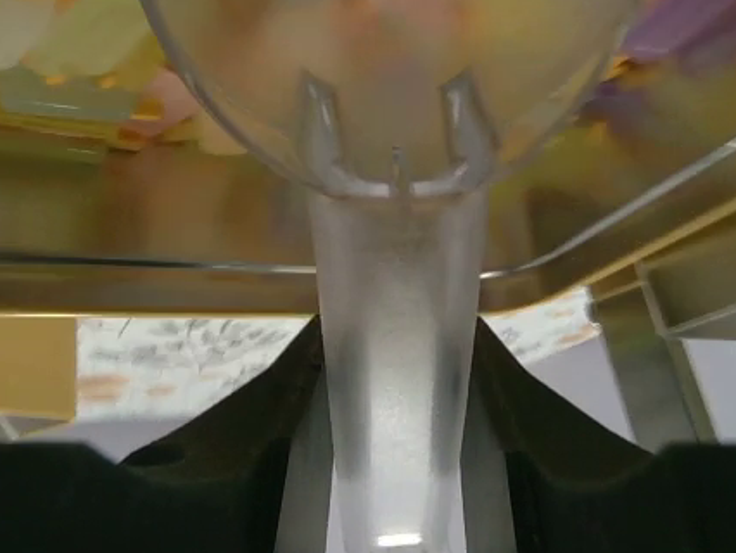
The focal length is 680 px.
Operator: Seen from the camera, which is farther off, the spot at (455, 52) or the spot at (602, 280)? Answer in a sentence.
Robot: Comparing how far the spot at (455, 52) and the spot at (602, 280) are from the camera, the farther is the spot at (602, 280).
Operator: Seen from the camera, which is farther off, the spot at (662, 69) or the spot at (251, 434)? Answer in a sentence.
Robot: Comparing how far the spot at (662, 69) and the spot at (251, 434) are from the camera, the farther is the spot at (662, 69).
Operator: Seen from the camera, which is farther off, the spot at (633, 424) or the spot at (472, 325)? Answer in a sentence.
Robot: Comparing how far the spot at (633, 424) and the spot at (472, 325) are from the camera, the farther is the spot at (633, 424).
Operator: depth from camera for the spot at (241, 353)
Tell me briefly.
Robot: The camera depth at the spot at (241, 353) is 41.4 centimetres.
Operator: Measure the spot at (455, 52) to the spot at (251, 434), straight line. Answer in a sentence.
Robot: The distance from the spot at (455, 52) to the spot at (251, 434) is 5.7 centimetres.
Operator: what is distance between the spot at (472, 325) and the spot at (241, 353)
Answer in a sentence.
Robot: The vector from the spot at (472, 325) to the spot at (241, 353) has a length of 31.5 centimetres.
